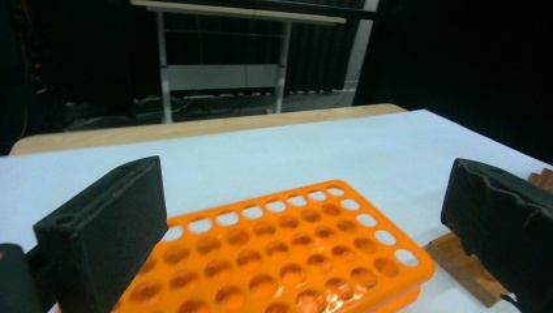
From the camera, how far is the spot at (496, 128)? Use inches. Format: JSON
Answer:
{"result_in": 37.9}
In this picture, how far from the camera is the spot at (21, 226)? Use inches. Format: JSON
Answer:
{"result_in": 10.2}
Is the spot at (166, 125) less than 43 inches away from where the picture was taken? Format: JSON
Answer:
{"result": true}
